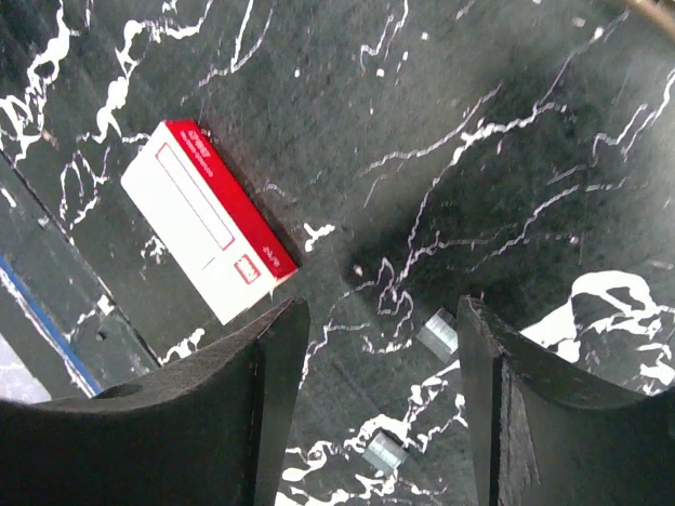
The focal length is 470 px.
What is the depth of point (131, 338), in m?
0.243
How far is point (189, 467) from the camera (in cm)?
6.6
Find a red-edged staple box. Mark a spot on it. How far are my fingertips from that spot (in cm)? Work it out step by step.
Where the fingertips would meet: pixel (379, 306), depth: about 14.9 cm
Red-edged staple box: pixel (192, 200), depth: about 16.6 cm
Forward = object depth - fingertip depth = 16.6 - 14.9 = 1.7 cm
Right of the fingertips: about -6.8 cm
Down from the fingertips: about -3.6 cm
Distance = sqrt(forward^2 + right^2 + down^2) = sqrt(1.7^2 + (-6.8)^2 + (-3.6)^2) = 7.9 cm
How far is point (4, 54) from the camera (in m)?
0.204
